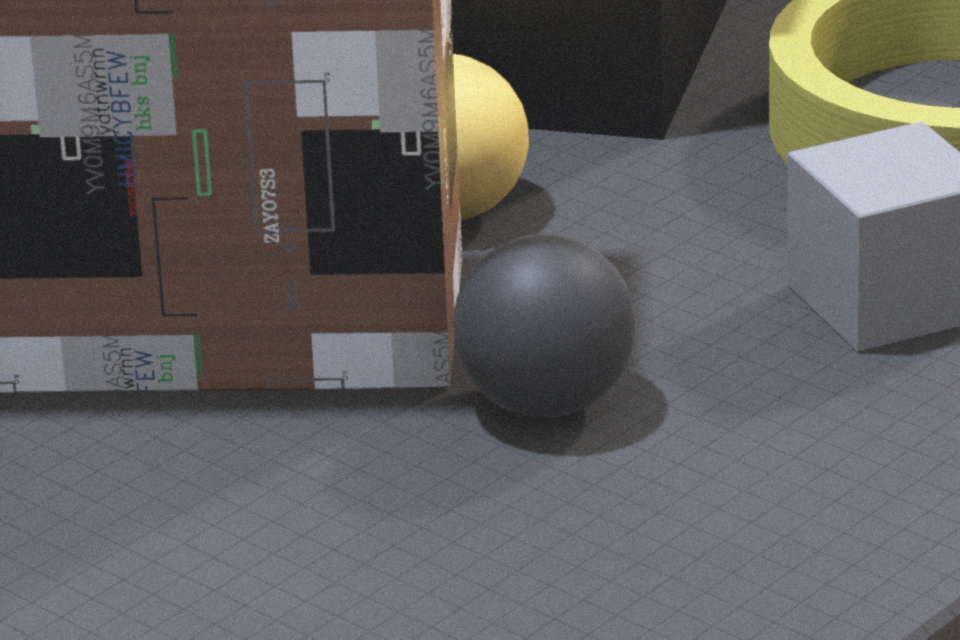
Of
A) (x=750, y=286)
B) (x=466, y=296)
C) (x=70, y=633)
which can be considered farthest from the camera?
(x=750, y=286)

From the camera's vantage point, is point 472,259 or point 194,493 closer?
point 194,493

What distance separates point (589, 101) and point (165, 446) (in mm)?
173

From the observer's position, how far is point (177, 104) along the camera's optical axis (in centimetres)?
84.2

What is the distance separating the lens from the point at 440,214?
85.3 cm

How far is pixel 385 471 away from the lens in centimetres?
84.6

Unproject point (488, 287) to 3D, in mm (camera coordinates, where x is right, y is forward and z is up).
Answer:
(2, 844, 7)

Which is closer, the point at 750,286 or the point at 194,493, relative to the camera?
the point at 194,493

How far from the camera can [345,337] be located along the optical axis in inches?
34.22

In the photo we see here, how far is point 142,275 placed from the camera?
0.86 metres

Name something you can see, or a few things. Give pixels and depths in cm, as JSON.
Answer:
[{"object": "ball", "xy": [544, 325], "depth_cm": 83.8}]

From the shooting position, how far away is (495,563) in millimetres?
813

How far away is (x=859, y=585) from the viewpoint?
0.80 metres

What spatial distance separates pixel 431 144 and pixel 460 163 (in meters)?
0.07

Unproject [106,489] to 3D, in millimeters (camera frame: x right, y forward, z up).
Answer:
(-80, 843, -36)

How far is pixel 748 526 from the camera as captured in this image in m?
0.82

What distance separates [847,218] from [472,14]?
5.58 inches
